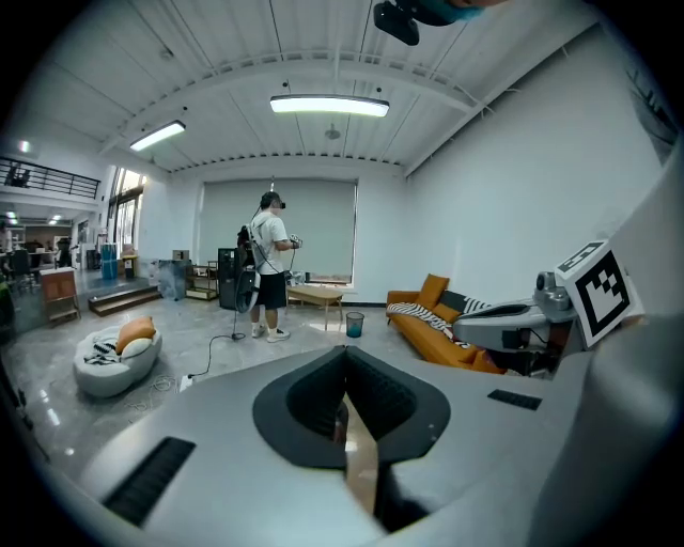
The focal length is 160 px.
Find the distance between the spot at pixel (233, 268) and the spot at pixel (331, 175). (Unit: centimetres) about 257.9 centimetres
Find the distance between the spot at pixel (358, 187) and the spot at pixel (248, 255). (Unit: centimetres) about 252.9 centimetres
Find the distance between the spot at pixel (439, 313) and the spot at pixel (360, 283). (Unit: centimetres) about 170.4 centimetres
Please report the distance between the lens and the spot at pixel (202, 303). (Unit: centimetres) about 249.1 centimetres
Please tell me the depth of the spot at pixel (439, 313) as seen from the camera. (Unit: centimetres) about 170.4 centimetres
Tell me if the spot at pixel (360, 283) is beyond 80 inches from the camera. yes
